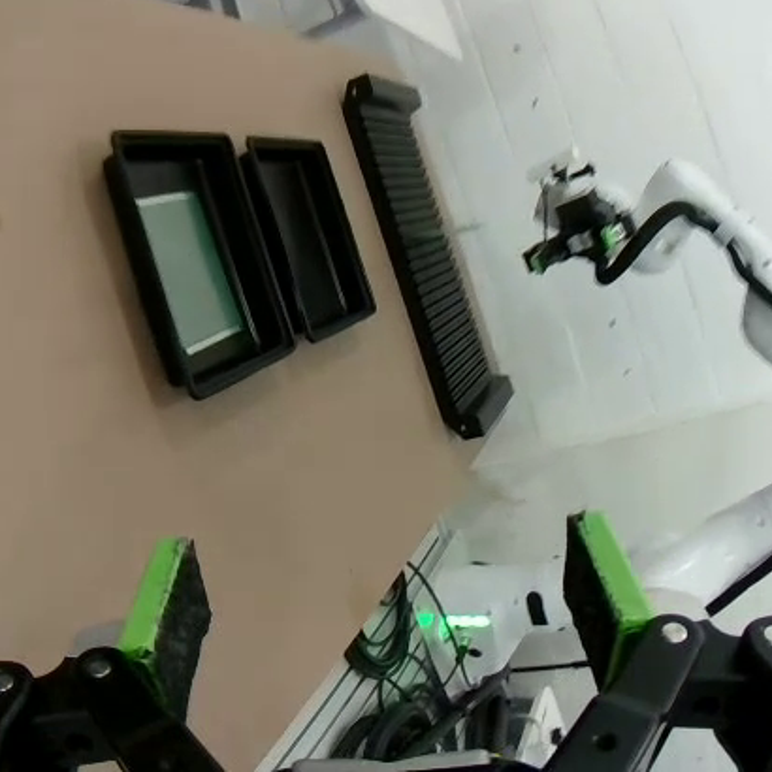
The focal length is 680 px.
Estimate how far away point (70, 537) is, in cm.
33.9
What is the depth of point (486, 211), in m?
1.990
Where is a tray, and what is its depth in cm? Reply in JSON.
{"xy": [176, 187], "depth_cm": 49.5}
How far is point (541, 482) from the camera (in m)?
2.058
